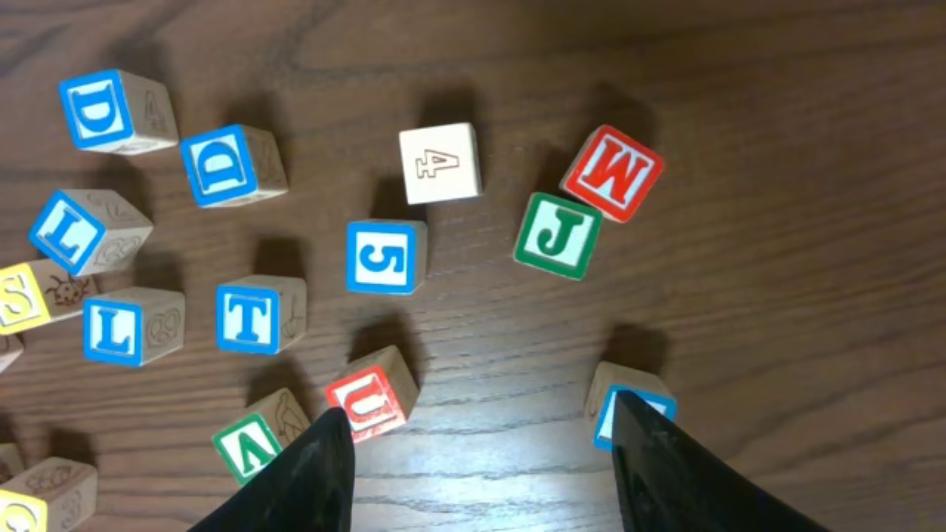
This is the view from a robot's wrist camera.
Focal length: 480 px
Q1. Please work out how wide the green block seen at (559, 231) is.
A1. Roughly 0.030 m.

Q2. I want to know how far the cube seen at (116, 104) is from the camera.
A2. Roughly 0.208 m.

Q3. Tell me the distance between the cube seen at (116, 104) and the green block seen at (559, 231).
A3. Roughly 0.200 m.

